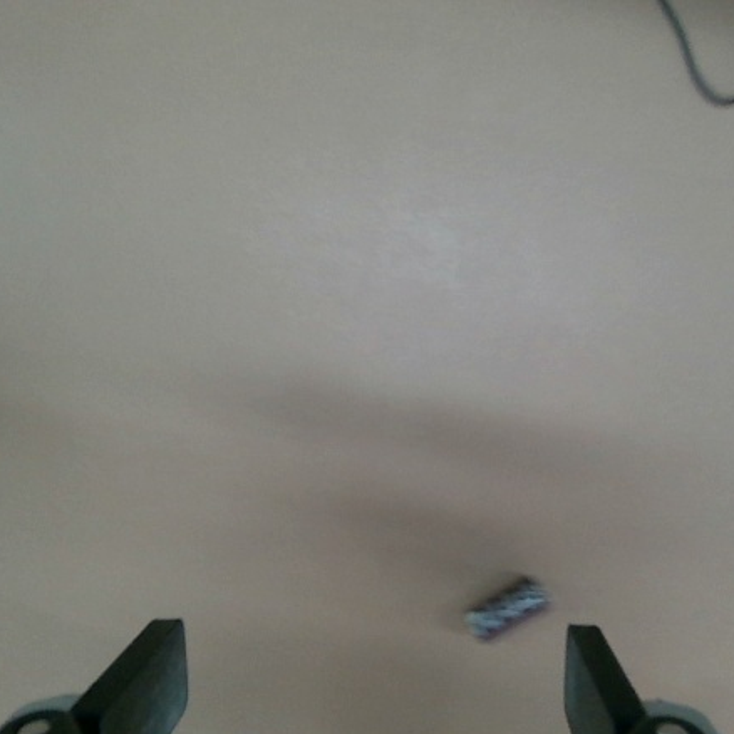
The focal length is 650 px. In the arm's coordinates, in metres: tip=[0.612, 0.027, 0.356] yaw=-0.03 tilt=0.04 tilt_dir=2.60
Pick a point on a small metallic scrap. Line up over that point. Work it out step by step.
Small metallic scrap: at (523, 599)
Where the gripper would land: (422, 435)
Offset right in the image ≈ 0.080 m
Offset up in the image ≈ -0.130 m
Image right, in the arm's axes = (cos(yaw), sin(yaw)) = (cos(-0.03), sin(-0.03)) = (1.000, -0.030)
Image up, in the arm's axes = (-sin(yaw), cos(yaw)) = (0.030, 1.000)
Move = offset right × image right + offset up × image up = 0.080 × (1.000, -0.030) + (-0.130) × (0.030, 1.000) = (0.076, -0.132) m
Goal = tip + move = (0.612, 0.027) + (0.076, -0.132) = (0.688, -0.105) m
Distance to move = √(0.076² + (-0.132)²) = 0.152 m
Lined up before the move (within 0.02 m)? 0.152 ≥ 0.02, so no
